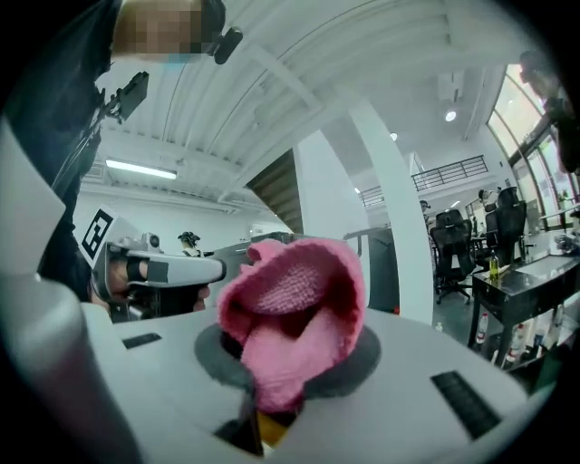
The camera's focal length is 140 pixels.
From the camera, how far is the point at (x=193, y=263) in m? 0.13
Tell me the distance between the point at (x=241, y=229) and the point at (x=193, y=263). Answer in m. 4.03
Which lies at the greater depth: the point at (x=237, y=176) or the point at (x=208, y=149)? point at (x=237, y=176)
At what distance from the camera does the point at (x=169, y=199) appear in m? 2.38
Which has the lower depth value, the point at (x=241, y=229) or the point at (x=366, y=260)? point at (x=366, y=260)
